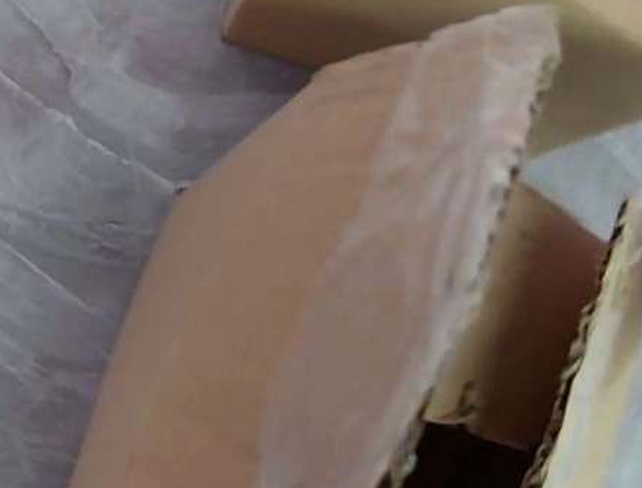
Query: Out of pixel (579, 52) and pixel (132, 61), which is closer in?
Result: Pixel (579, 52).
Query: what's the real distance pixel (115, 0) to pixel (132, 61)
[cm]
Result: 4.3 cm.
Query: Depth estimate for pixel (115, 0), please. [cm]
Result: 32.4 cm.
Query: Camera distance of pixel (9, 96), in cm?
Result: 29.0 cm.
